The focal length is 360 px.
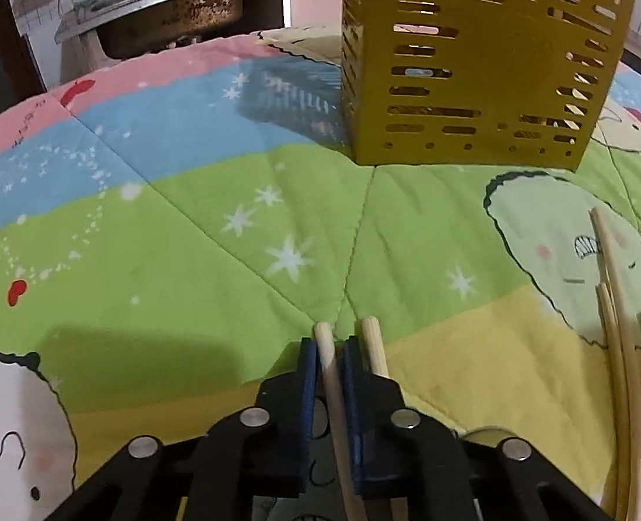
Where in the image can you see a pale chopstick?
(337, 403)

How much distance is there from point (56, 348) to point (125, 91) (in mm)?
214

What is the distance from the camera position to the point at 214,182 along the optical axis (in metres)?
0.172

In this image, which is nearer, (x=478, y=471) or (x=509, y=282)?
(x=478, y=471)

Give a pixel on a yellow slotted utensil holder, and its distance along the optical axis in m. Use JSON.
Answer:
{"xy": [480, 59], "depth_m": 0.137}

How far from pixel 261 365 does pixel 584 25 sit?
217 millimetres

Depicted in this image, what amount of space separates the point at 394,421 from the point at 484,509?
0.031 m

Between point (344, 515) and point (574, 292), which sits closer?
point (344, 515)

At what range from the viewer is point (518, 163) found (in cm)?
18.5

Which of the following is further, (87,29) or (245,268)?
(87,29)

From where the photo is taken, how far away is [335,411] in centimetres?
10.5

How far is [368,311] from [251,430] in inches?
2.70

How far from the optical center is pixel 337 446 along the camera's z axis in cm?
10.0

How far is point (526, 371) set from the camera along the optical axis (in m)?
0.112

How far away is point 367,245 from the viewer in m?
0.148

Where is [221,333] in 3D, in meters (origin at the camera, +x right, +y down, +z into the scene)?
(-0.036, 0.026, 0.126)

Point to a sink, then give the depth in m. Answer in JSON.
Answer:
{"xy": [177, 6], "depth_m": 0.726}

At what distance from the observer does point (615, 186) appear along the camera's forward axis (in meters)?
0.176

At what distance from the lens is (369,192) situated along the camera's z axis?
16.7 cm

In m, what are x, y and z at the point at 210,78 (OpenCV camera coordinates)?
(-0.083, -0.136, 0.237)
